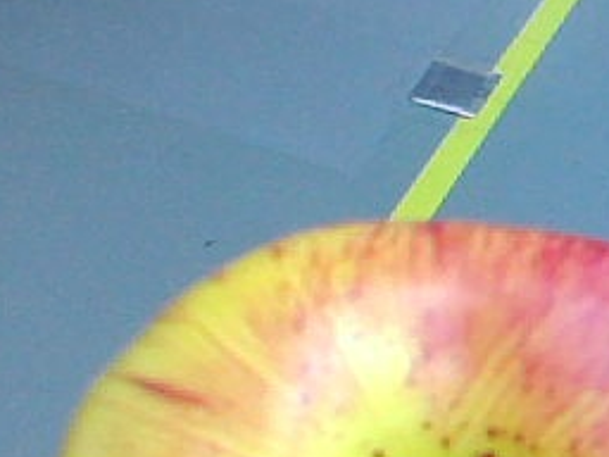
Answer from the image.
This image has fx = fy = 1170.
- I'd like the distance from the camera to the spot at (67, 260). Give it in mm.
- The camera is 1724 mm from the spot at (67, 260).
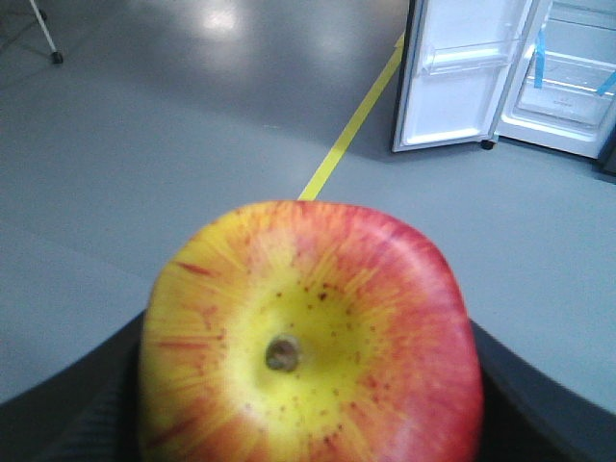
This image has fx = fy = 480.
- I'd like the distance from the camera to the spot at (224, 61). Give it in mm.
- The camera is 2340 mm from the spot at (224, 61).
